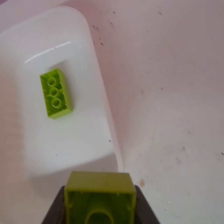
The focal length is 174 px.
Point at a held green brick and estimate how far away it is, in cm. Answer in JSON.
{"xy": [99, 184], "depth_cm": 7.6}
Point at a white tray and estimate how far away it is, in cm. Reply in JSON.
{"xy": [8, 157], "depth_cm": 23.3}
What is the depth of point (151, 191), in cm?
21.2
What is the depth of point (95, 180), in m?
0.079
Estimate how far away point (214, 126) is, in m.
0.210
